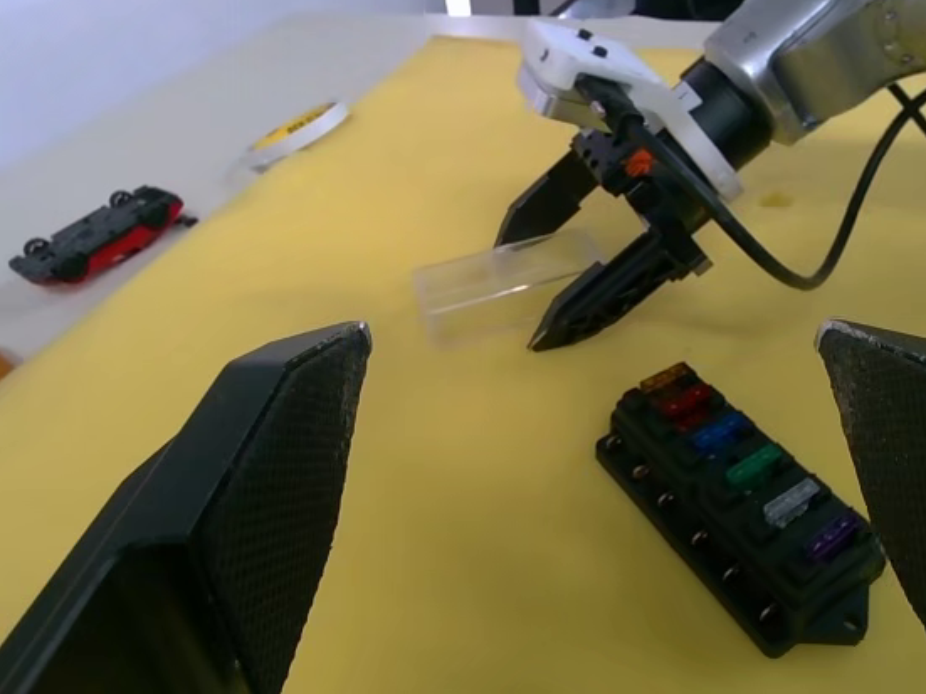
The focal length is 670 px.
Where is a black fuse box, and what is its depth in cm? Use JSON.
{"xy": [783, 552], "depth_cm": 20.0}
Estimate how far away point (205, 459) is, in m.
0.062
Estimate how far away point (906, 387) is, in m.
0.079
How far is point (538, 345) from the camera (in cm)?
30.3
